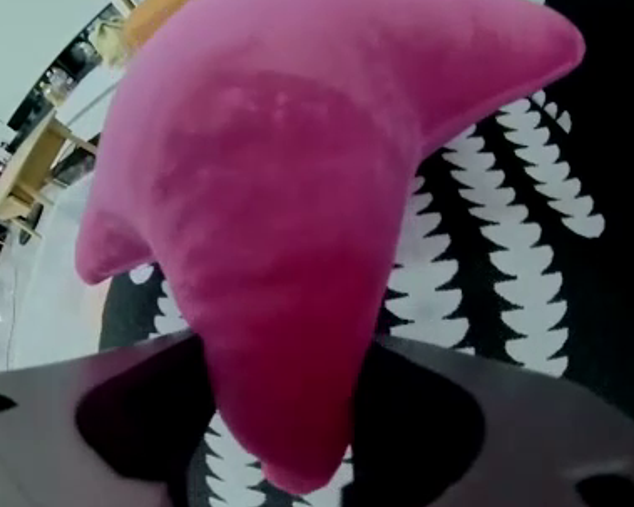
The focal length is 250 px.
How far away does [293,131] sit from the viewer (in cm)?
7.2

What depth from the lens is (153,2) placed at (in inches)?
9.63

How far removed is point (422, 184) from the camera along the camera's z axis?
0.165 m

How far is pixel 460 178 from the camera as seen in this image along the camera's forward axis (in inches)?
6.26

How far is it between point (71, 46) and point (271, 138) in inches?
72.63

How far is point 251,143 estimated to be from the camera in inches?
2.85

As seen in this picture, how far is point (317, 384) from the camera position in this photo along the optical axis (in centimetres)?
8.1

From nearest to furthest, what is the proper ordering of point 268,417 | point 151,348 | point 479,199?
point 151,348, point 268,417, point 479,199

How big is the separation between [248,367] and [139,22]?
22.37 inches

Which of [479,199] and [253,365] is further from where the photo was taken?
[479,199]

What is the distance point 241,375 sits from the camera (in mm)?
81

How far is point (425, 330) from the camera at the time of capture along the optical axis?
138mm

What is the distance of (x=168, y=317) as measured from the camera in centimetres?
19.3

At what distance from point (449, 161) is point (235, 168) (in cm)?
15.6

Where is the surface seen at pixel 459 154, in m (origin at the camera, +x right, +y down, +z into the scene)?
(0.104, -0.067, 0.164)

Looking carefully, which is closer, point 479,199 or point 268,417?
point 268,417

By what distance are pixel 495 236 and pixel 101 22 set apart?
1478 mm

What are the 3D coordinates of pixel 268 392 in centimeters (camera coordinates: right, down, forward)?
(-1.5, 4.7, 8.1)

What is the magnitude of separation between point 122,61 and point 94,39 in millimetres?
190

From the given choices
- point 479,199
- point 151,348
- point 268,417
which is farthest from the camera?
point 479,199

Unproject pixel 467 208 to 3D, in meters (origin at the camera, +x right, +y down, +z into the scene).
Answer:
(0.097, -0.026, 0.152)
